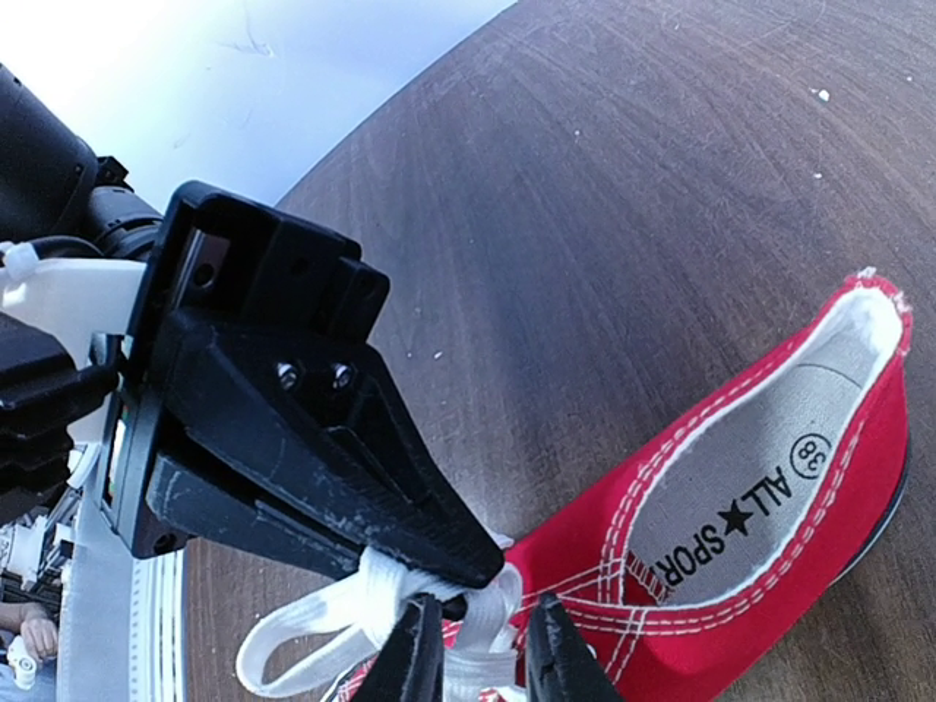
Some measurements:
Prompt: Forward distance along the approach axis, fingertips to the shoe at <691, 559>, in m? Format: JSON
Response: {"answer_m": 0.029}

Prompt: Current distance from fingertips to the insole, in m? Format: JSON
Response: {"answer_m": 0.079}

Prompt: Right or left: which way to slide the gripper toward the shoe at <691, 559>? Format: JSON
Response: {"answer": "right"}

